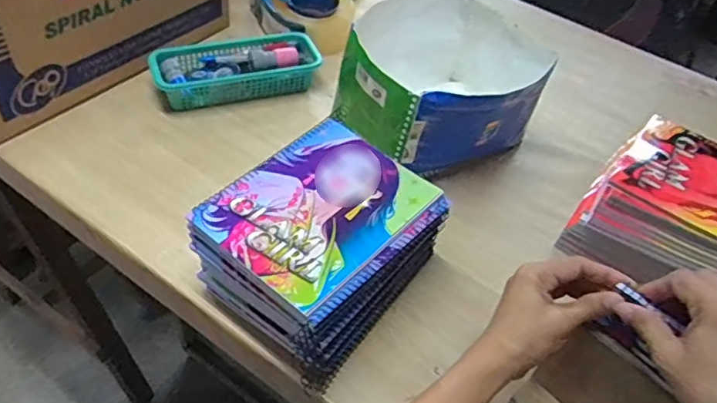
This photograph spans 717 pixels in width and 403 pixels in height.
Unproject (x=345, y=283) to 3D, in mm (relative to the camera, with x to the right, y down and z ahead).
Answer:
(-12, 70, 484)

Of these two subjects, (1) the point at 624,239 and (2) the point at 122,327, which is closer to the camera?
(1) the point at 624,239

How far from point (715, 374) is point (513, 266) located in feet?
1.027

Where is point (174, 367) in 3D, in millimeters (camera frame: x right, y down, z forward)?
(-479, 432, 1464)

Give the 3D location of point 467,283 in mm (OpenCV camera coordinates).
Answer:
(121, 92, 651)

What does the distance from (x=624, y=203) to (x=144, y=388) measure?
1.223m

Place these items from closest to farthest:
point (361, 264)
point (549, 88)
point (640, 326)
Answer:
point (640, 326), point (361, 264), point (549, 88)

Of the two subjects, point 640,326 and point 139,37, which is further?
point 139,37

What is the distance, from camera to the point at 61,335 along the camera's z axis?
1332 millimetres

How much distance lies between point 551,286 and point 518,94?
0.270 meters

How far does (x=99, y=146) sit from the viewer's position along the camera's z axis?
714mm

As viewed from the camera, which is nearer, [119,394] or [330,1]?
[330,1]

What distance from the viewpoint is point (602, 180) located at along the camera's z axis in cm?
64.3

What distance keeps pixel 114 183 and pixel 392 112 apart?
0.339 m

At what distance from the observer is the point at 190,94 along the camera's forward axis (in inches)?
30.24

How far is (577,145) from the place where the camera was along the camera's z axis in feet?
2.898

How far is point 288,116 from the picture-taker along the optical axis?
80.7 centimetres

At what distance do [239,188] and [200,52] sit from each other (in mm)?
374

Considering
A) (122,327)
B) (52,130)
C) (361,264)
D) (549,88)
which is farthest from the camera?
(122,327)

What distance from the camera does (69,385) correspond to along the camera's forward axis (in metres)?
1.464

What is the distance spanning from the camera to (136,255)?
2.006ft

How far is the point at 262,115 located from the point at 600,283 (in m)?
0.491

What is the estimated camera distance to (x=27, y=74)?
2.217 feet
